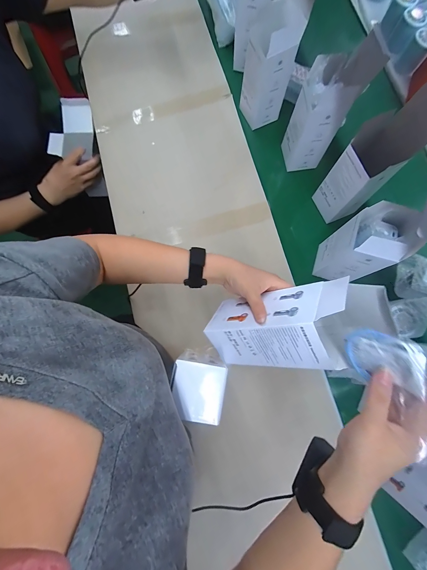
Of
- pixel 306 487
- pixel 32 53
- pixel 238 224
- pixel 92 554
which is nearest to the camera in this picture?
pixel 92 554

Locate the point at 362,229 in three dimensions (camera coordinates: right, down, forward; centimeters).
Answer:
(23.1, -8.6, 38.3)

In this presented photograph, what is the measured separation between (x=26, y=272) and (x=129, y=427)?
0.499 feet

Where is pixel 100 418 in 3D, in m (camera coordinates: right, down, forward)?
(-0.087, 0.102, 0.190)

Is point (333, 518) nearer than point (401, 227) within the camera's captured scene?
Yes

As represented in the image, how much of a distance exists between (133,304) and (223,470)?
34.2 centimetres

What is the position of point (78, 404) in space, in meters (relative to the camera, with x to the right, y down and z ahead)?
(-0.099, 0.087, 0.181)

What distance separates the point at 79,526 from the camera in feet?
0.487

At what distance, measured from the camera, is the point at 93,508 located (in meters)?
0.159

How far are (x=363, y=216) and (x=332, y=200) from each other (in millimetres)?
137

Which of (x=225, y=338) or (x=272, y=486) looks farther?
(x=272, y=486)

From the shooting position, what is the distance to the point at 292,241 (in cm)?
68.4

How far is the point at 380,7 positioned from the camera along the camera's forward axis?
675 millimetres

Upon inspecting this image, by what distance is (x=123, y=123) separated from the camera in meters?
0.593

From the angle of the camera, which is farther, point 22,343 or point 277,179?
point 277,179

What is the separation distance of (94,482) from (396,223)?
476 millimetres

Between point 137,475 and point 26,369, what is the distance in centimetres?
11.8

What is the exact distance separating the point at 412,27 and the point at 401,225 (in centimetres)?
58.8

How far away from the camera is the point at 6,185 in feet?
1.860

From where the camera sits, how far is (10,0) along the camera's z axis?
19.97 inches

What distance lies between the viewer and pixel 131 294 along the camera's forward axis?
49.3 centimetres

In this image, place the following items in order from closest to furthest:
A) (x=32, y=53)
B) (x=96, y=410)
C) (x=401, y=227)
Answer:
(x=96, y=410), (x=401, y=227), (x=32, y=53)

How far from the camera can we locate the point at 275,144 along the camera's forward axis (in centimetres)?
61.7
